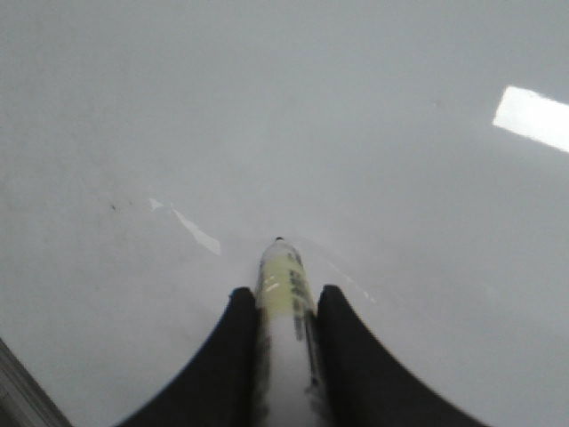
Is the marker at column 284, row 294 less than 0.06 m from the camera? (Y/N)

N

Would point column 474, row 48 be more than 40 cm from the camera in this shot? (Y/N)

N

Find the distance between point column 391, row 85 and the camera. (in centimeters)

Roughly 18.2 cm from the viewpoint.

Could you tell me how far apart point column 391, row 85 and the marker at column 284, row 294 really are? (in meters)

It comes to 0.112 m.

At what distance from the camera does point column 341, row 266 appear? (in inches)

That's 6.9 in.

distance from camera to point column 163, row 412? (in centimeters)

Estimated at 6.5 cm.

